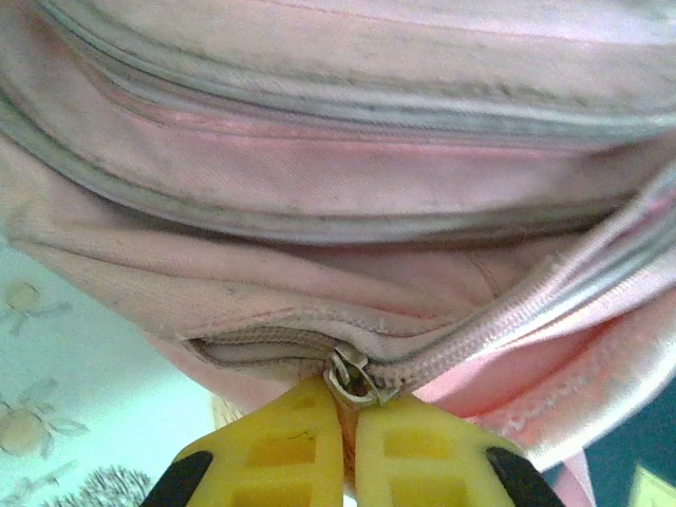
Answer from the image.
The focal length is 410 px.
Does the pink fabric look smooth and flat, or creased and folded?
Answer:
Creased and folded
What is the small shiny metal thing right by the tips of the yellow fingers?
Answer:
It is a metal zipper slider with its pull.
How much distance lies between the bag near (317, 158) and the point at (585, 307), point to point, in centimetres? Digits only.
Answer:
7.8
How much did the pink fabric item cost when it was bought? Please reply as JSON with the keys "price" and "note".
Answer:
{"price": null, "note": "The photo doesn't show what it cost, so I can't tell."}
